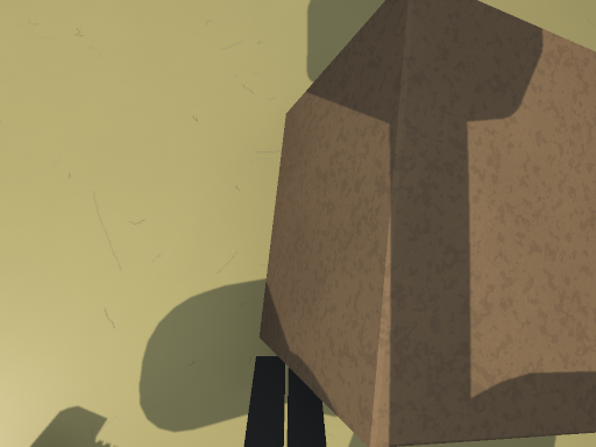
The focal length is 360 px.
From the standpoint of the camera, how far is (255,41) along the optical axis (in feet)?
0.490

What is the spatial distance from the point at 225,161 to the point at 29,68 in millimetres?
71

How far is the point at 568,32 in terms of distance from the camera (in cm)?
21.5

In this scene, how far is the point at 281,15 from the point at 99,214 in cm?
10.9

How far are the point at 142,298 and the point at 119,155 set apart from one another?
0.052 m

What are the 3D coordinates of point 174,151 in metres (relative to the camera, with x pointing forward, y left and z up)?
(0.136, 0.046, 0.027)

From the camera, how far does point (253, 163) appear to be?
146mm

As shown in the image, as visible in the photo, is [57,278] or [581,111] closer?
[581,111]

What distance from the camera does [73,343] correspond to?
0.121 meters

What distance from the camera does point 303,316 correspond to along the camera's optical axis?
10.1 centimetres

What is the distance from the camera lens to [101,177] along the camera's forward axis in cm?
12.7

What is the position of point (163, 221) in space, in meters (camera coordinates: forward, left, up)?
(0.133, 0.049, 0.001)

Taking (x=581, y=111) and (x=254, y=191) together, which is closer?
(x=581, y=111)

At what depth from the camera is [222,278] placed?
139 millimetres

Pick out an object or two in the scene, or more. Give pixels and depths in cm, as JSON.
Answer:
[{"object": "box", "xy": [441, 229], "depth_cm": 7.1}]

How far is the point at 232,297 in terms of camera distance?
0.140 metres

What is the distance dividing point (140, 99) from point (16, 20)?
0.044 meters

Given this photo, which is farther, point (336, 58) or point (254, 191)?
point (254, 191)
